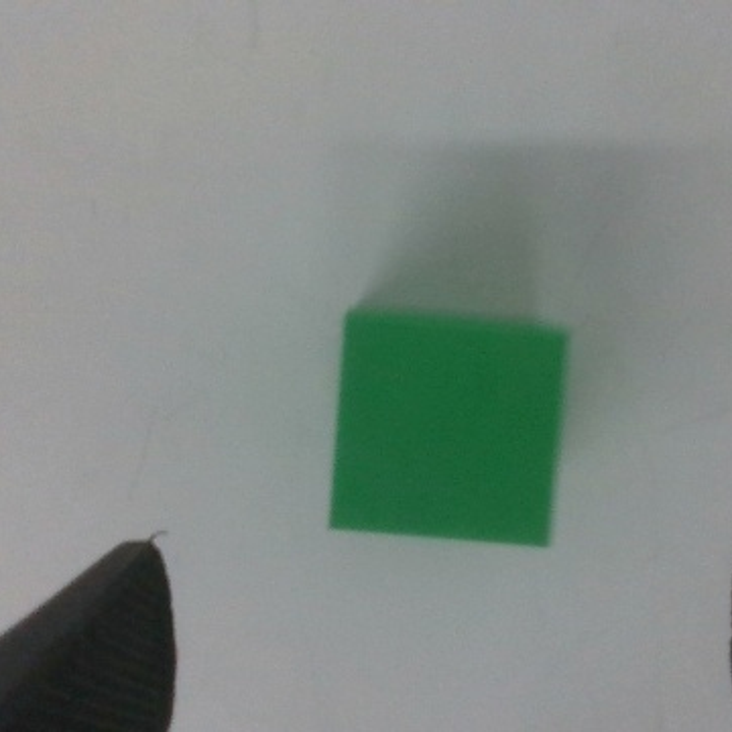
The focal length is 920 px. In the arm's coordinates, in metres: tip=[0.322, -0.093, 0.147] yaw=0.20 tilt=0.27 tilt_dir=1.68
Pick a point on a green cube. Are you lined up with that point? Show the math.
Green cube: pixel (450, 377)
Going straight down, the gripper lands at: (436, 460)
Offset right in the image ≈ 0.004 m
Offset up in the image ≈ 0.019 m
Image right, in the arm's axes = (cos(yaw), sin(yaw)) = (cos(0.20), sin(0.20)) = (0.980, 0.199)
Image up, in the arm's axes = (-sin(yaw), cos(yaw)) = (-0.199, 0.980)
Move = offset right × image right + offset up × image up = 0.004 × (0.980, 0.199) + 0.019 × (-0.199, 0.980) = (0.000, 0.019) m
New position = tip + move = (0.322, -0.093) + (0.000, 0.019) = (0.322, -0.074) m
Length of the move = √(0.000² + 0.019²) = 0.019 m
Lined up (within 0.02 m)? 0.019 < 0.02, so yes
